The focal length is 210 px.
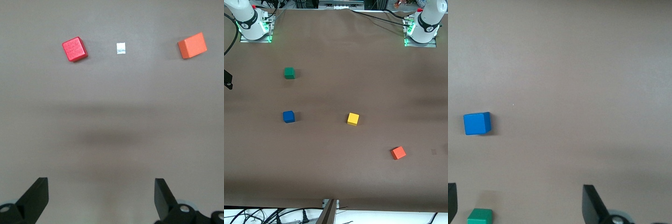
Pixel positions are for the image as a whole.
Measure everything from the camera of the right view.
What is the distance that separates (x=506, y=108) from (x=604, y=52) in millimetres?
278

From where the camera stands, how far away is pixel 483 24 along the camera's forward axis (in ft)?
1.695

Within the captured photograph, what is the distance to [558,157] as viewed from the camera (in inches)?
21.72

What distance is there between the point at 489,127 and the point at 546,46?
24.7 centimetres

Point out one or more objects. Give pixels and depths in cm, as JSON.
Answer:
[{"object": "green cube", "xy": [480, 223], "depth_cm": 50.8}, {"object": "blue cube", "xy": [477, 124], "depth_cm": 48.4}]

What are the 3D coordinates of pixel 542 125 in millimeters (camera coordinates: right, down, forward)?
(-44, 35, 543)

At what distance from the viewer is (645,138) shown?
559 millimetres

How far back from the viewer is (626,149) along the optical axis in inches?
21.99

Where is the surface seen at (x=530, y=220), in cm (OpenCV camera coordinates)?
(-8.0, 28.9, 56.2)

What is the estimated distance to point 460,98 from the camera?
1.729 ft

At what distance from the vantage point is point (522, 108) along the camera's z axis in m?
0.537

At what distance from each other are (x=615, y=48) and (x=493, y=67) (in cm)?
30.6

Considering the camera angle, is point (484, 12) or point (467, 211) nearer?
point (484, 12)

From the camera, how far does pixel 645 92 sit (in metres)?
0.550

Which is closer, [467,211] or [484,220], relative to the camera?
[484,220]

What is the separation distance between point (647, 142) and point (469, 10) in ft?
1.818

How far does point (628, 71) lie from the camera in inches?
21.41
